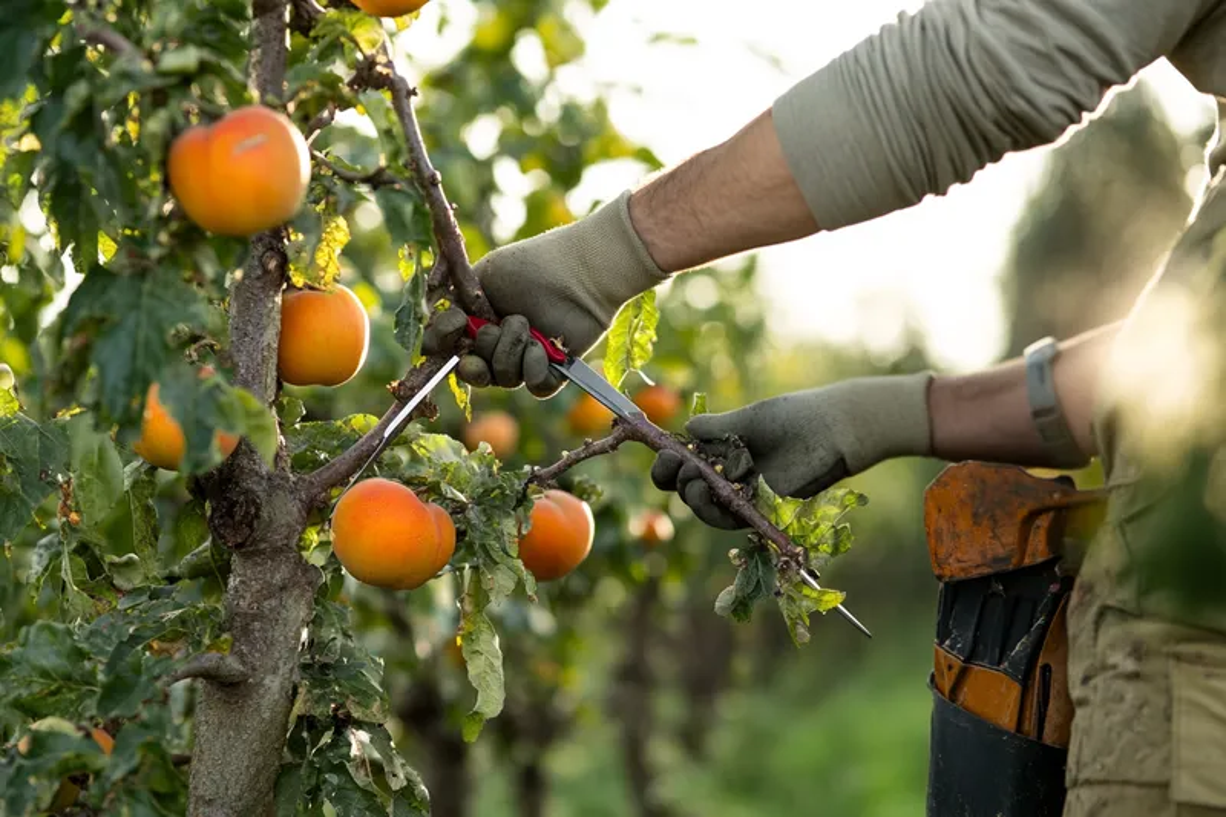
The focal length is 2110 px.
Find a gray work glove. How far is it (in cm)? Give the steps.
Location: (805, 440)
Edges: (652, 480), (927, 406)
Span in the image = sqrt((927 - 652)^2 + (480 - 406)^2) = 285 px
Real span: about 22.1 cm
Depth = focal length * real span / span in the image = 2110 * 22.1 / 285 = 163.6 cm
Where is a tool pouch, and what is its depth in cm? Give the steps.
Location: (1001, 638)
Edges: (995, 816), (1007, 466)
Span in the image = sqrt((1007 - 995)^2 + (816 - 466)^2) = 350 px
Real span: about 23.9 cm
Depth = focal length * real span / span in the image = 2110 * 23.9 / 350 = 144.1 cm
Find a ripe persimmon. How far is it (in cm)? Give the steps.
Location: (241, 172)
Edges: (170, 187), (310, 155)
Span in the image = sqrt((310 - 170)^2 + (187 - 155)^2) = 144 px
Real span: about 7.7 cm
Depth = focal length * real span / span in the image = 2110 * 7.7 / 144 = 112.8 cm
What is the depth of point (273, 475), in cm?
133.1
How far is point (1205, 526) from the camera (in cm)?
79.8
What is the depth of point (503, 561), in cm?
138.6
